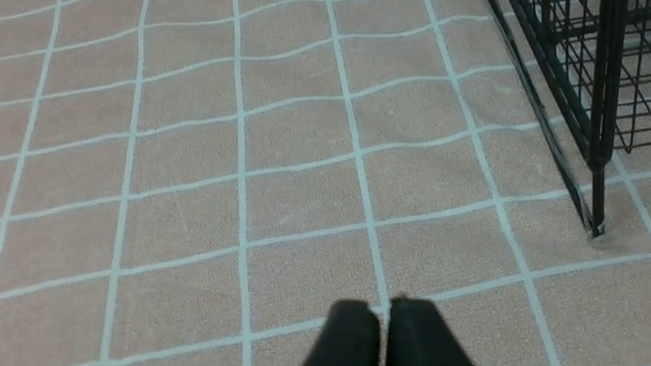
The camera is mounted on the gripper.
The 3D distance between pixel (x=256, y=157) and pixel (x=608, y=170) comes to 0.143 metres.
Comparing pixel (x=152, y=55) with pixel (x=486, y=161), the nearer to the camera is pixel (x=486, y=161).
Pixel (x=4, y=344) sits 0.315 metres from the camera.
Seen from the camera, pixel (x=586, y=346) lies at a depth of 0.276 metres.
